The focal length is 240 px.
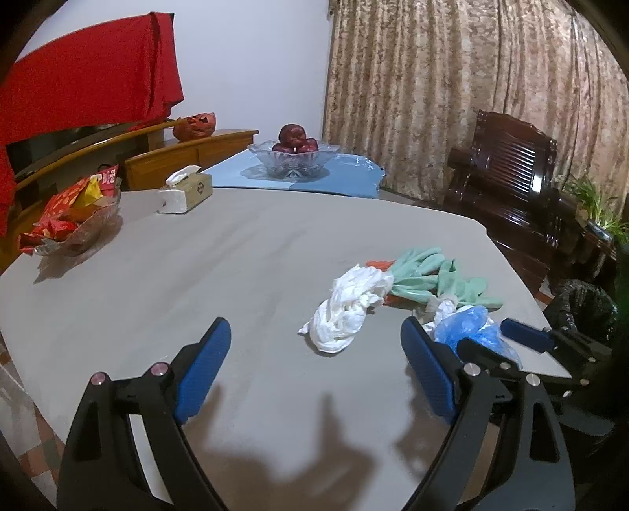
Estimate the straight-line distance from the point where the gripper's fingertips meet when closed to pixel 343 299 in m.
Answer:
0.088

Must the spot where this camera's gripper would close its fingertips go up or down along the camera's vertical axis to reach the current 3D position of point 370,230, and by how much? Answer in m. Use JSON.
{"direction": "up", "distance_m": 0.083}

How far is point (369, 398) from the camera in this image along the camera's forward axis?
0.574ft

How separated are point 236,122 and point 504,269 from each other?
185.1 cm

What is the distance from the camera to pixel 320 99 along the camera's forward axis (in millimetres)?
2155

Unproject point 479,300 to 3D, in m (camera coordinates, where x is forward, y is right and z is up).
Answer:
(0.247, 0.202, -0.052)

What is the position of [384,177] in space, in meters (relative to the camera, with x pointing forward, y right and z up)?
(2.240, 0.669, 0.795)

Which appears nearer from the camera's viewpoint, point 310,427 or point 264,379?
point 310,427

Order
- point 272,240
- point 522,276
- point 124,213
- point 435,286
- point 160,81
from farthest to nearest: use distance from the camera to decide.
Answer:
point 522,276 > point 160,81 > point 124,213 > point 272,240 > point 435,286

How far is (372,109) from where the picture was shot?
1961 millimetres

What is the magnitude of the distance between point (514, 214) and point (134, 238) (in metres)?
1.693

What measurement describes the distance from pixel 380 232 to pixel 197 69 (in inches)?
63.58

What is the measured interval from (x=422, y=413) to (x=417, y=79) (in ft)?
7.812

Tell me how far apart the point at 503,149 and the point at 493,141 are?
0.343ft

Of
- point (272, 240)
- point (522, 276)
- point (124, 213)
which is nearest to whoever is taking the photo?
point (272, 240)

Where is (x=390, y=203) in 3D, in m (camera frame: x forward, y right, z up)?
(0.529, 0.169, 0.125)

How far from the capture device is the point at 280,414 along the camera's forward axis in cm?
16.1

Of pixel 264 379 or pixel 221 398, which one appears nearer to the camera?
pixel 221 398

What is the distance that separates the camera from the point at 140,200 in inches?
20.98

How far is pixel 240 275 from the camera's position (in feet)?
0.980

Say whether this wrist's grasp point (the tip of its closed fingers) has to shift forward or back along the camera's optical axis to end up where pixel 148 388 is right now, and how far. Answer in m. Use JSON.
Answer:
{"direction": "back", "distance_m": 0.073}

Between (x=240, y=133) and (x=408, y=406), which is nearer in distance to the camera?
(x=408, y=406)

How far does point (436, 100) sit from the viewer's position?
158.5cm

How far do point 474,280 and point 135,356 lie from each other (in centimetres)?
41.4

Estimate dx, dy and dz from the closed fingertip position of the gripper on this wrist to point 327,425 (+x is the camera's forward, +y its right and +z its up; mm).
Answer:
(24, 9, -95)

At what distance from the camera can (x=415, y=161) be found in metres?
1.978

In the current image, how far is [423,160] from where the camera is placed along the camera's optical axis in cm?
193.1
